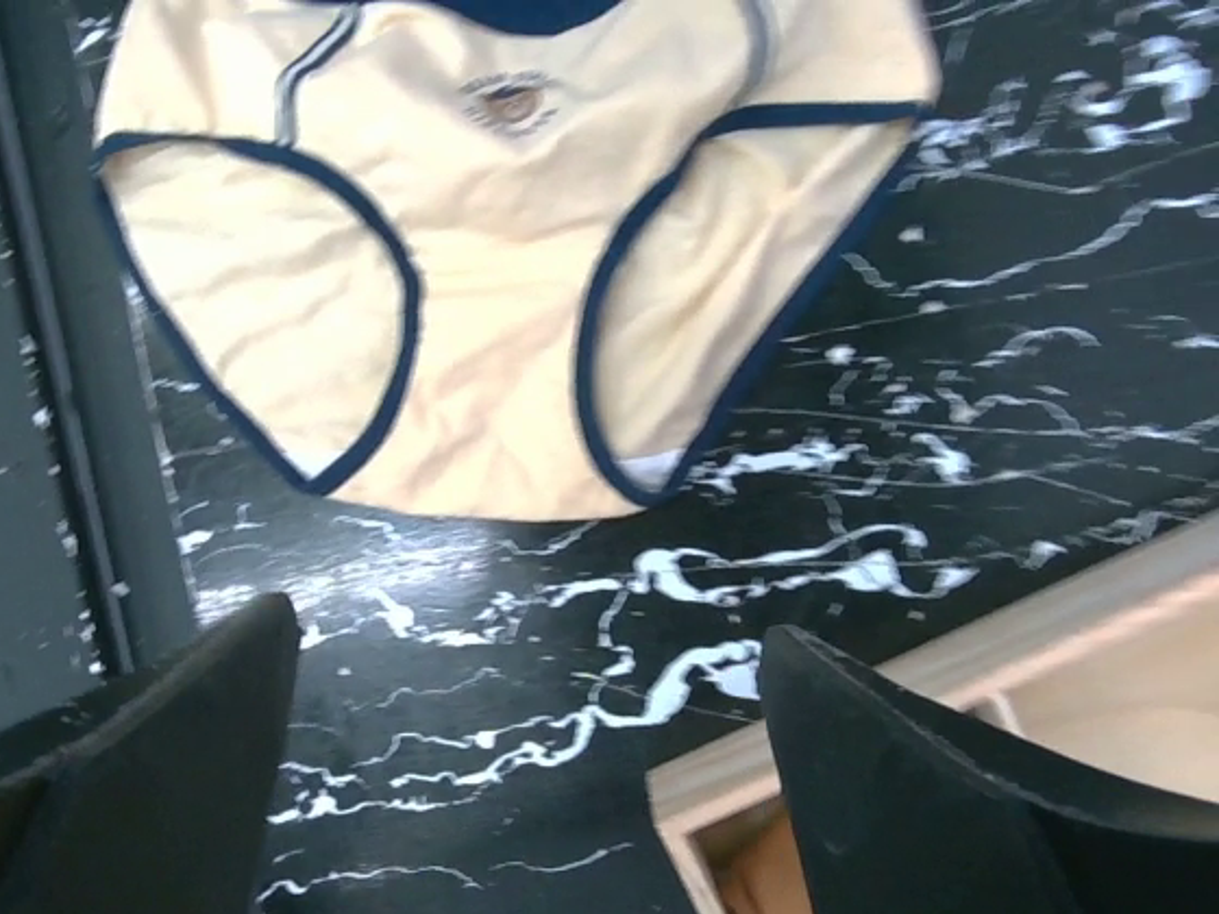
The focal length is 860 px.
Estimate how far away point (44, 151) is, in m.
0.325
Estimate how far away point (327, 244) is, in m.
0.311
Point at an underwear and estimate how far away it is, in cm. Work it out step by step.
Pixel: (482, 255)
Opposite edges: (127, 260), (836, 260)
Size in pixels = 836 - 127 = 709 px
True size ~ 26.2 cm
Distance from the camera = focal length * true size / size in pixels = 860 * 26.2 / 709 = 31.8 cm
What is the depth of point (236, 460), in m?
0.325
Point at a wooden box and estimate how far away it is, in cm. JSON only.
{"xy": [1135, 673], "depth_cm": 30.3}
